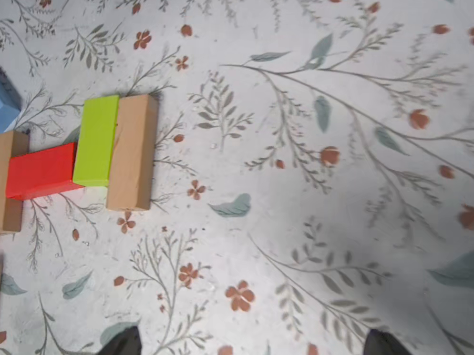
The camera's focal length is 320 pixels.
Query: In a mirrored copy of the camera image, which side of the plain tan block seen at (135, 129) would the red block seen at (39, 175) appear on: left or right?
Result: right
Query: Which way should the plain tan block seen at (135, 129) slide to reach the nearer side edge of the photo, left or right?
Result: left
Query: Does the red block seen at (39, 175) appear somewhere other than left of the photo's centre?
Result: no
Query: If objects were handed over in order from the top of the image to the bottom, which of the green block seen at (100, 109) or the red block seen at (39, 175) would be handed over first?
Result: the green block
